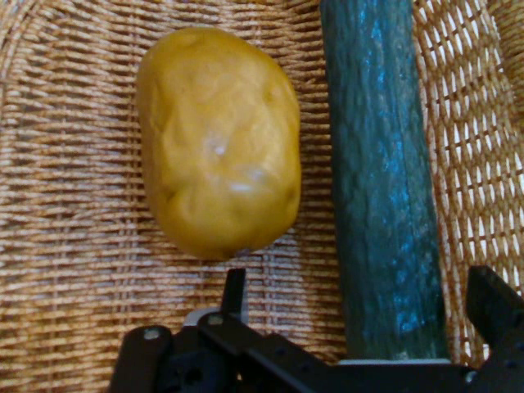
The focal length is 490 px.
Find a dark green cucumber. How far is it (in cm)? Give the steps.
Pixel: (385, 209)
Opposite edges: (333, 183), (429, 174)
Size in pixels = √((429 - 333)² + (183 - 174)²) = 96 px
Physical size ≈ 3.6 cm
Depth = focal length × physical size / size in pixels = 490 × 3.6 / 96 = 18.4 cm
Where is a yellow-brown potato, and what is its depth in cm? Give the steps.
Pixel: (219, 112)
Opposite edges: (217, 30), (220, 258)
Size in pixels = √((220 - 217)² + (258 - 30)²) = 228 px
Physical size ≈ 8.9 cm
Depth = focal length × physical size / size in pixels = 490 × 8.9 / 228 = 19.1 cm
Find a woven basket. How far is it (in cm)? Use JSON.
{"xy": [92, 272], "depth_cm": 20.5}
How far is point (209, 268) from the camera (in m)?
0.214
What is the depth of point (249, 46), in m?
0.195
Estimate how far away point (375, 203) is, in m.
0.186
